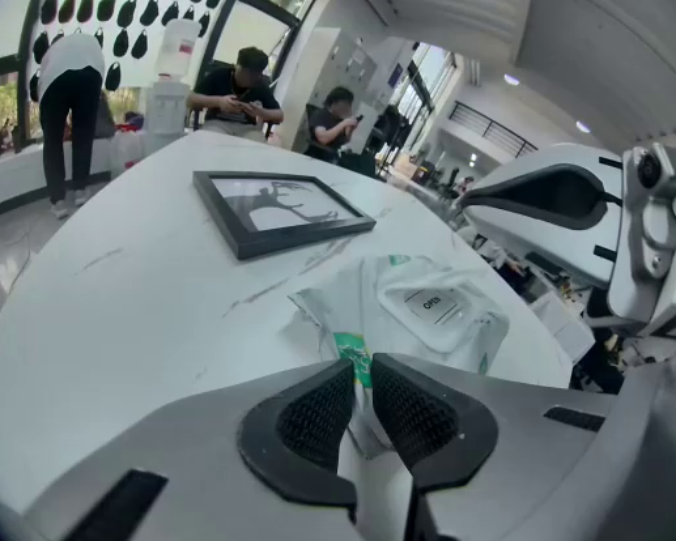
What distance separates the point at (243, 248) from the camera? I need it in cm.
Somewhere near 14.4 centimeters.
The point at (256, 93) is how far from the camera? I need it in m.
Around 1.115 meters.
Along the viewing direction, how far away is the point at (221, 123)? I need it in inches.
45.3 inches.
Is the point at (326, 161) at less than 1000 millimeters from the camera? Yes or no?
No
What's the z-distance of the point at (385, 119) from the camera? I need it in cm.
It's about 330.6 centimeters away.
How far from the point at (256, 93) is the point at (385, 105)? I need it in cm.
Roughly 325.5 centimeters.
